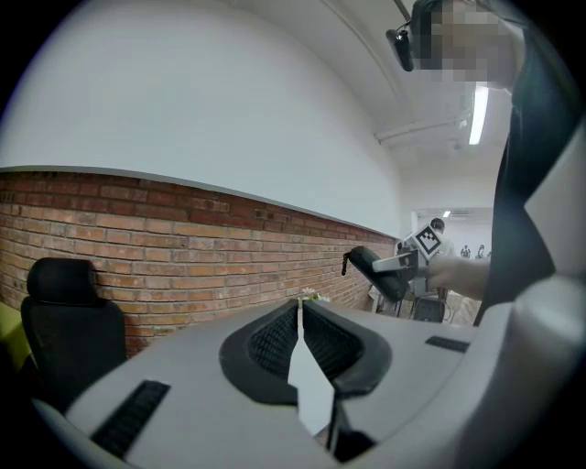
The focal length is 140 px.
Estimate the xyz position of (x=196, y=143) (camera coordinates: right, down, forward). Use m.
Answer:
(-0.355, -0.328, 0.385)

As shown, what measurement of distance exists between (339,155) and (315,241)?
693mm

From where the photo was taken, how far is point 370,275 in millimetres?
287

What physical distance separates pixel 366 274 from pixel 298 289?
2.286ft

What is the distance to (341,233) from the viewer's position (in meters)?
1.231

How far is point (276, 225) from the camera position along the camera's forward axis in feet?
2.605

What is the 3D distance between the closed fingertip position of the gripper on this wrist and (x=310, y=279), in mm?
934

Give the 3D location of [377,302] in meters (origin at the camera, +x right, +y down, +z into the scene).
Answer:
(1.218, 1.014, 1.731)

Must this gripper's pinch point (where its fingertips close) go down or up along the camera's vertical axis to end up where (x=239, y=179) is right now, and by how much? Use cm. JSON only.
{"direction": "up", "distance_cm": 26.6}

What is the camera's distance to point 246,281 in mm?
681

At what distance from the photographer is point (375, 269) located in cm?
26.3

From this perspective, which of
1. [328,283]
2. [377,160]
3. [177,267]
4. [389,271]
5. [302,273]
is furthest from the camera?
[377,160]

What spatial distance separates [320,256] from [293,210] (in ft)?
1.400

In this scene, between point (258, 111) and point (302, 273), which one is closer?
point (258, 111)

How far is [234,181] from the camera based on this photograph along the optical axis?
0.494 meters

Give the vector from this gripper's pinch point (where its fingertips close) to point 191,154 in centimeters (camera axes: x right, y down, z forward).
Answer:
(-37.0, -33.4, 27.2)

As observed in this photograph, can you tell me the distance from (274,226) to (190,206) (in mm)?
436

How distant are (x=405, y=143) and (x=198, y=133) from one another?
309.8 cm

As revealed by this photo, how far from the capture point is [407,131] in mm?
1324

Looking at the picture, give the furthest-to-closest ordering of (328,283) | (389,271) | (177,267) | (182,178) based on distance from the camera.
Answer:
(328,283)
(177,267)
(182,178)
(389,271)

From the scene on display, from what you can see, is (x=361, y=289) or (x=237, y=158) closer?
(x=237, y=158)

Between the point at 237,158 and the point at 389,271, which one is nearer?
the point at 389,271

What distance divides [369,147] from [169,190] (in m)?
1.943

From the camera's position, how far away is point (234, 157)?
1.588ft

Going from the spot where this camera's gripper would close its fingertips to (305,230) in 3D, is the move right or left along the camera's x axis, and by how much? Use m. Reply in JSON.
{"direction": "right", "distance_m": 0.065}

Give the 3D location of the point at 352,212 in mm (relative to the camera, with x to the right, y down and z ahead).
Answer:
(485, -181, 1093)

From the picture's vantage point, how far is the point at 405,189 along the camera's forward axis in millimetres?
2628
